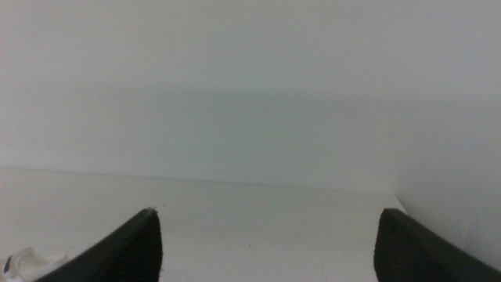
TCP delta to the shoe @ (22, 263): 28.0cm to the left, 21.2cm down, 24.5cm forward
